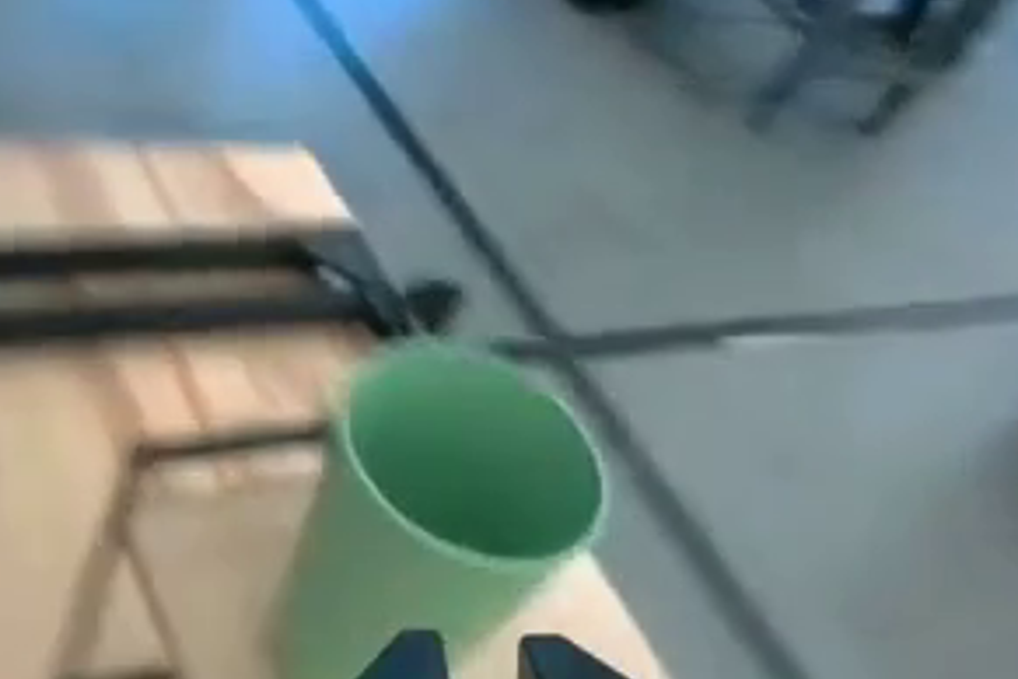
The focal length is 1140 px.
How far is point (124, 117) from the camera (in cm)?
247.0
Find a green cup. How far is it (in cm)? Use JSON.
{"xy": [463, 495], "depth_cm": 38.4}
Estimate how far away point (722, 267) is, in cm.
293.0
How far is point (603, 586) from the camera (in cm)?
49.9
